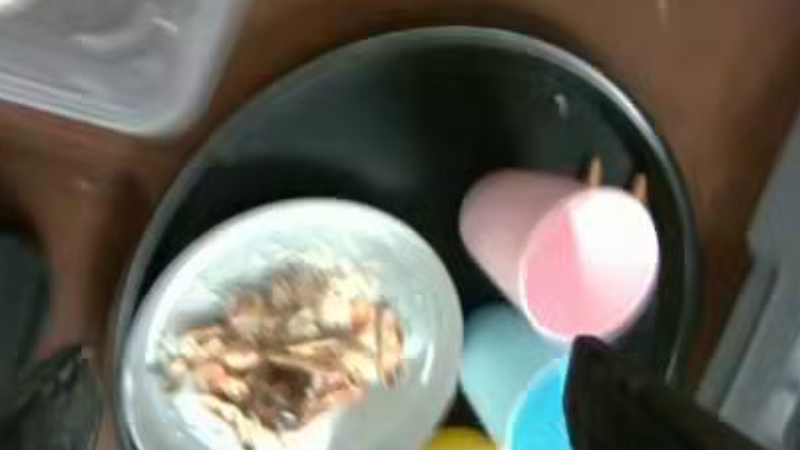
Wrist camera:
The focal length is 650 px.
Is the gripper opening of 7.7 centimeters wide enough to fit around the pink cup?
No
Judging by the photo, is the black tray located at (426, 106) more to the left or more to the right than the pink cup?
Left
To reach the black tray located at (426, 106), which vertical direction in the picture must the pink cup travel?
Up
